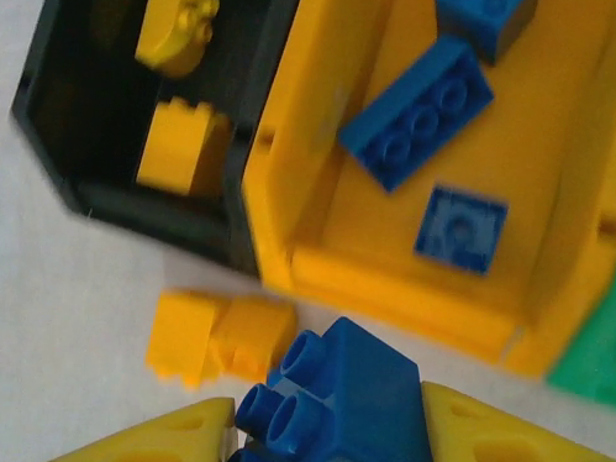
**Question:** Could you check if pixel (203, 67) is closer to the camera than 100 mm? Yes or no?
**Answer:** no

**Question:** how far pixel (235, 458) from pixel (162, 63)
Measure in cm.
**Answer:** 23.7 cm

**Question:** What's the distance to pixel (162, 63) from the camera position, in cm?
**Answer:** 26.1 cm

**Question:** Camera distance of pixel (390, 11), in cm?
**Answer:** 24.1 cm

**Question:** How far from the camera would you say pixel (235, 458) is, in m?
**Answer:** 0.069 m

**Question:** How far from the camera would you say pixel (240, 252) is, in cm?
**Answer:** 21.1 cm

